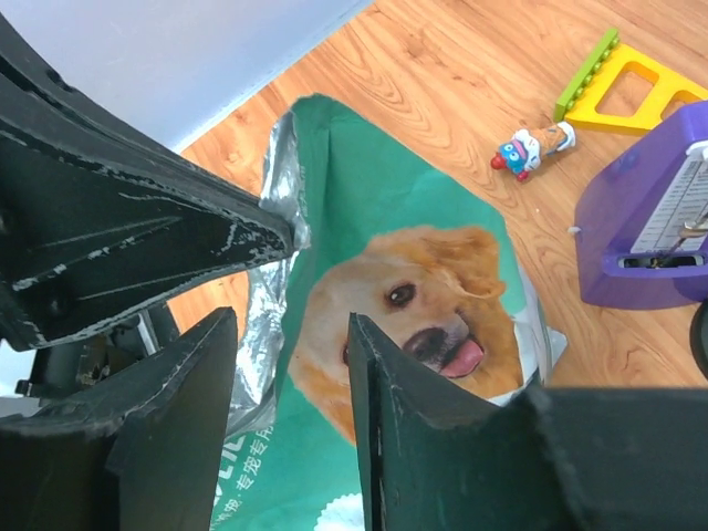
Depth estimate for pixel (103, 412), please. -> 0.068 m.
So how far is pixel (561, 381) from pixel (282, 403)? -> 0.318 m.
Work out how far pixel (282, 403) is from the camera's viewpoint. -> 0.199 m.
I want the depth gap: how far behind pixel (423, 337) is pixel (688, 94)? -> 0.252 m.
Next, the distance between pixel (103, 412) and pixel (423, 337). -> 0.167 m.
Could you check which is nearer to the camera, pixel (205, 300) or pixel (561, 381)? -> Pixel (561, 381).
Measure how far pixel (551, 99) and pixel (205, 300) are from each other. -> 0.444 m.
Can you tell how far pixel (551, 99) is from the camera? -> 0.520 m.
